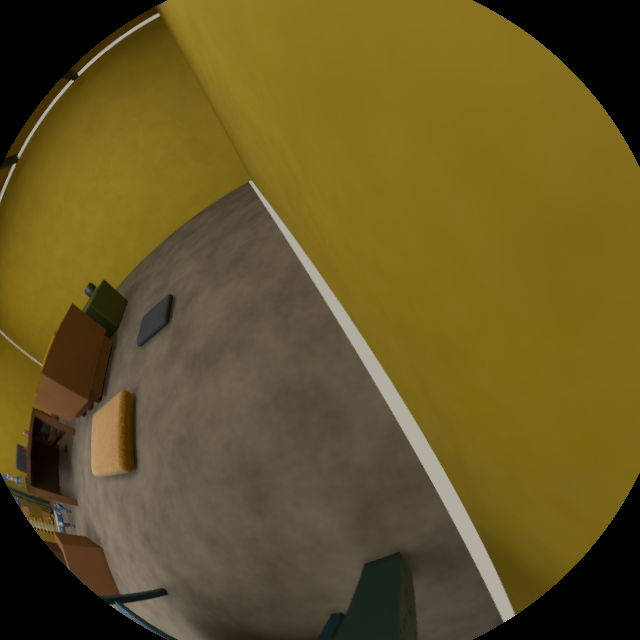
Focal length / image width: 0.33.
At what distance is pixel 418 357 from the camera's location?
0.31 meters

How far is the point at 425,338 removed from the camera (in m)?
0.26

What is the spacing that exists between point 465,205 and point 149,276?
3296mm

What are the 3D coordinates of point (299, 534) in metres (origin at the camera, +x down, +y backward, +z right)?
(0.725, -0.459, -0.069)

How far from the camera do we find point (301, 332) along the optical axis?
36.30 inches

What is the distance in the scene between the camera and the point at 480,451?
0.20 meters

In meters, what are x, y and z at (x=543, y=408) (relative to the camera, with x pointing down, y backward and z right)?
(0.062, -0.081, 0.157)

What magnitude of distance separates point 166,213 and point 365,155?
13.896 ft

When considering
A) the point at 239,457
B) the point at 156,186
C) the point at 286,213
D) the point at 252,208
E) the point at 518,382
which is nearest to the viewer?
the point at 518,382

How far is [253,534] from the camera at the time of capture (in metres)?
0.48

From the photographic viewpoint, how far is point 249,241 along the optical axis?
1582mm

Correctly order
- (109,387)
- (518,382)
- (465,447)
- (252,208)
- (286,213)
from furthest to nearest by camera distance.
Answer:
(252,208) > (109,387) > (286,213) > (465,447) > (518,382)

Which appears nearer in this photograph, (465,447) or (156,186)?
(465,447)

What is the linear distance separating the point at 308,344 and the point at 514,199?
84.5 centimetres

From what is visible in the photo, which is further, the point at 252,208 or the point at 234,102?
the point at 252,208

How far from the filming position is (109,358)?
155.1cm

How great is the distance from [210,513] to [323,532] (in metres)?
0.50

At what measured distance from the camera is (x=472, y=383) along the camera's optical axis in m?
0.18

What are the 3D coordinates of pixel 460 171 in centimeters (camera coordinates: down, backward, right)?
(-8.2, -8.0, 7.8)

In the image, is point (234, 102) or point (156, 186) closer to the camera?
point (234, 102)

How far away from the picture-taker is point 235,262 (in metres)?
1.46

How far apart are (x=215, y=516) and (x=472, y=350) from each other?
1.04 meters

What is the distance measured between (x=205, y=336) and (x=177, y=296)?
74.8 centimetres
